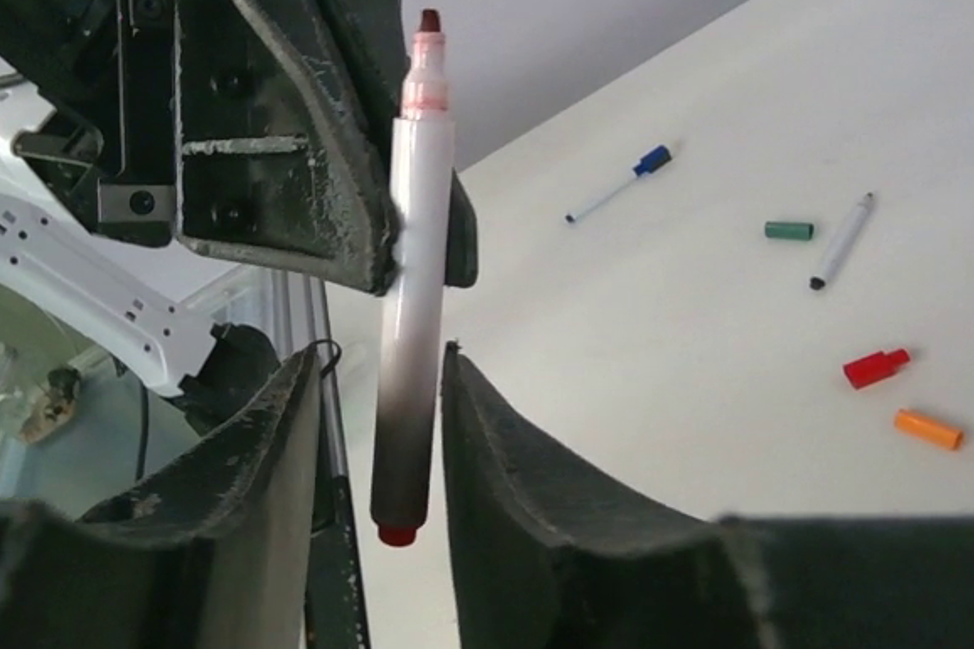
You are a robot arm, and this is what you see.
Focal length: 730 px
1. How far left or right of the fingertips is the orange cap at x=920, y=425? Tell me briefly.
29.7 cm to the right, more or less.
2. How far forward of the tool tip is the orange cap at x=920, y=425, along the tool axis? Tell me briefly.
That'd be 10.7 cm.
